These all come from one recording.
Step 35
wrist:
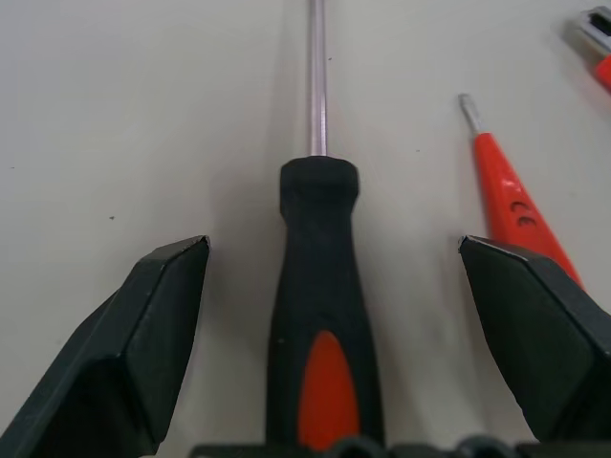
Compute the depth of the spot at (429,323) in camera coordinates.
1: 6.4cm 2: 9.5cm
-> 2
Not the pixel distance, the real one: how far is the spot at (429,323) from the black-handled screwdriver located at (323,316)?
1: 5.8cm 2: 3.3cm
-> 2
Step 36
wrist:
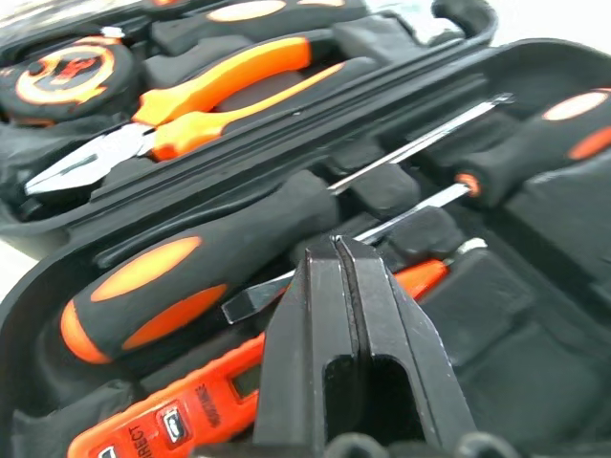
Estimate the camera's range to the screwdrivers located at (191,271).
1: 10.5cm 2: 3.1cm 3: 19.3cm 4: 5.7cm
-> 1
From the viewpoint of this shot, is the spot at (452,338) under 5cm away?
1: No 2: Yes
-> 1
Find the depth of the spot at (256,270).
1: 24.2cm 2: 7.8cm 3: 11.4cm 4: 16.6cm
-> 3
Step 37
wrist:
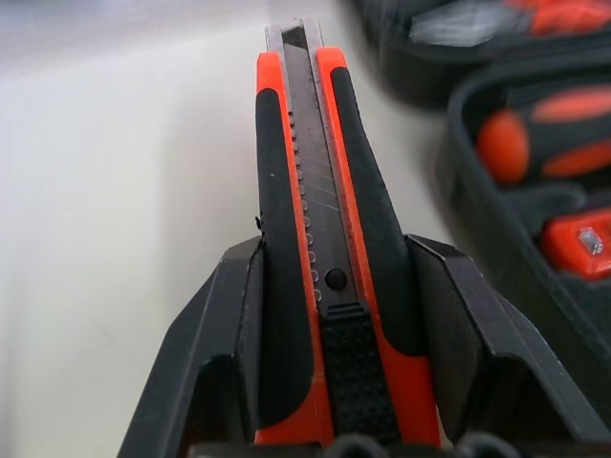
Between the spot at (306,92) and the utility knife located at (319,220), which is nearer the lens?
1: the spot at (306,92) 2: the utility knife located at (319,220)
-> 2
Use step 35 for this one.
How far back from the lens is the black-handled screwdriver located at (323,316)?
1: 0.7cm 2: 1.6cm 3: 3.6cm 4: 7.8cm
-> 4
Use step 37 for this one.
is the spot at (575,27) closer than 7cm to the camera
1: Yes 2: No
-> 2
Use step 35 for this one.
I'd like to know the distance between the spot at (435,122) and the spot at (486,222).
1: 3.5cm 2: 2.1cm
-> 1
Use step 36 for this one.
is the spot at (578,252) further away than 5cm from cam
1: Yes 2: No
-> 1
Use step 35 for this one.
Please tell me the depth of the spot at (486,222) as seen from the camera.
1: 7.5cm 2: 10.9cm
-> 2
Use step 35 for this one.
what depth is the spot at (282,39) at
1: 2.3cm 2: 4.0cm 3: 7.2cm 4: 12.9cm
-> 4
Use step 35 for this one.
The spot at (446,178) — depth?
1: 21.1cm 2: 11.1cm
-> 2
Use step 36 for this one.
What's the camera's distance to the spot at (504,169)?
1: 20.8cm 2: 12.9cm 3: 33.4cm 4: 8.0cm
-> 2
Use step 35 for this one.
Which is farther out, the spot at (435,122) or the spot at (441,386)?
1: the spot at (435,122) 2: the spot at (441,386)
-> 1
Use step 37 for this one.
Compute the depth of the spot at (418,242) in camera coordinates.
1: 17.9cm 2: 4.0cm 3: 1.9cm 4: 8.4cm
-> 4
